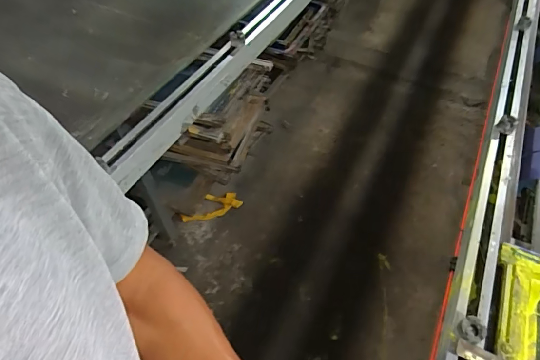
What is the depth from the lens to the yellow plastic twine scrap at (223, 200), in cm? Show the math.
Edges: (181, 219), (241, 200)
True span parallel to the image plane ≈ 27.3 cm
Span in the image = sqrt((241 - 181)^2 + (219 - 200)^2) = 63 px
Focal length ≈ 380 px
Depth = focal length * true span / span in the image = 380 * 27.3 / 63 = 164.7 cm
